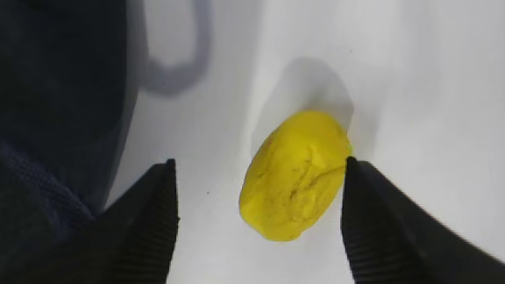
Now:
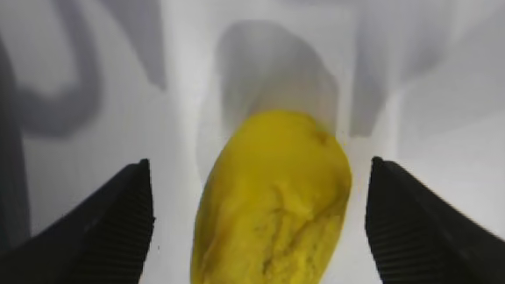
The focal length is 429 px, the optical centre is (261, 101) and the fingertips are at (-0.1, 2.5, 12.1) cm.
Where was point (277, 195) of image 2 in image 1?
[309, 152]
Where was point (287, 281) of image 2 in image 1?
[302, 208]
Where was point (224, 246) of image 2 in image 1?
[272, 177]
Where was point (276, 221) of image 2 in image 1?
[305, 168]
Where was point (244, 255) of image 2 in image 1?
[282, 184]
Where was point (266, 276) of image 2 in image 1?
[291, 200]
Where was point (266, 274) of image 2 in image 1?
[291, 199]
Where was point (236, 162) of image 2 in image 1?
[289, 130]
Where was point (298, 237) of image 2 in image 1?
[315, 181]
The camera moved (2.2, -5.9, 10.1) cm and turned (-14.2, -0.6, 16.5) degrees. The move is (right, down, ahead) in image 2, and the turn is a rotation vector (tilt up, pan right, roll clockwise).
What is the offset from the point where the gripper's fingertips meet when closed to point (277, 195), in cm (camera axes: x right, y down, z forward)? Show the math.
In image 1: (309, 152)
Lens distortion: small
With the camera's turn undone = (309, 152) rotated by (14.2, 0.6, -16.5) degrees = (311, 30)
Parallax in y = 30 - 195 = -165 px
Pixels from centre = 30 - 101 = -71 px
Depth = (focal length * move down - pixels from centre * move ahead) / parallax = (429 * (-5.9) - (-71) * 10.1) / (-165) = (-2531.1 - (-717.1)) / (-165) = -1814 / (-165) = 11.0 cm
Right of the camera = (x - centre x) * depth / focal length = (277 - 261) * 11.0 / 429 = 0.4 cm
Down from the camera = (y - centre y) * depth / focal length = (195 - 101) * 11.0 / 429 = 2.4 cm
From the fingertips = (right, down, depth) - fingertips = (0.4, 2.4, 11.0) - (-0.1, 2.5, 12.1) = (0.5, -0.1, -1.1) cm
Is that point where the fingertips would close? yes
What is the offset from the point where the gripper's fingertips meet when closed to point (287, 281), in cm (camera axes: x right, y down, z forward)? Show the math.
In image 1: (302, 208)
Lens distortion: small
With the camera's turn undone = (302, 208) rotated by (14.2, 0.6, -16.5) degrees = (318, 85)
Parallax in y = 85 - 281 = -196 px
Pixels from centre = 85 - 101 = -16 px
Depth = (focal length * move down - pixels from centre * move ahead) / parallax = (429 * (-5.9) - (-16) * 10.1) / (-196) = (-2531.1 - (-161.6)) / (-196) = -2369.5 / (-196) = 12.1 cm
Right of the camera = (x - centre x) * depth / focal length = (287 - 261) * 12.1 / 429 = 0.7 cm
Down from the camera = (y - centre y) * depth / focal length = (281 - 101) * 12.1 / 429 = 5.1 cm
From the fingertips = (right, down, depth) - fingertips = (0.7, 5.1, 12.1) - (-0.1, 2.5, 12.1) = (0.8, 2.6, 0.0) cm
Is that point where the fingertips would close? no
